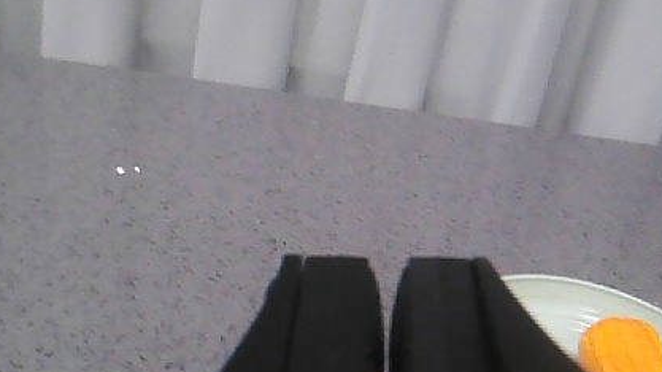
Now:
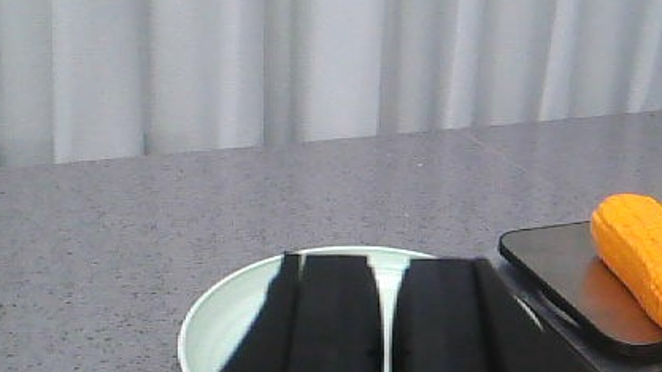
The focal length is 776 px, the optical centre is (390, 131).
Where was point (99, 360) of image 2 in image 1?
hidden
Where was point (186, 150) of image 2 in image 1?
[459, 112]
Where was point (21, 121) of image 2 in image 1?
[323, 52]
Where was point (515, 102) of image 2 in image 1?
out of view
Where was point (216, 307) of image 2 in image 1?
hidden
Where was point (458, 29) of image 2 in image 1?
out of view
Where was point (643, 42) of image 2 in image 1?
out of view
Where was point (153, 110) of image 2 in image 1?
[438, 67]
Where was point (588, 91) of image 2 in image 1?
out of view
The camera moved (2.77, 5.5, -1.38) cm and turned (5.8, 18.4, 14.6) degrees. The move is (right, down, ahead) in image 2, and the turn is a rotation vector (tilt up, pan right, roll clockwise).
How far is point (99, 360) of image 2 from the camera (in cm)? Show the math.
In image 1: hidden, so can't triangulate
Depth by eye ≈ 43.5 cm
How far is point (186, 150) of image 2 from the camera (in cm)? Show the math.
In image 1: (459, 112)
Lens distortion: small
Corrected for the turn = (459, 112) rotated by (-5.8, -18.4, -14.6) degrees = (212, 206)
Disparity in y = 206 - 150 = 56 px
Pixels from centre = 206 - 131 = 75 px
Depth = (focal length * move down - pixels from centre * move ahead) / disparity = (776 * 5.5 - 75 * (-1.38)) / 56 = (4268 - (-103.5)) / 56 = 4371.5 / 56 = 78.1 cm
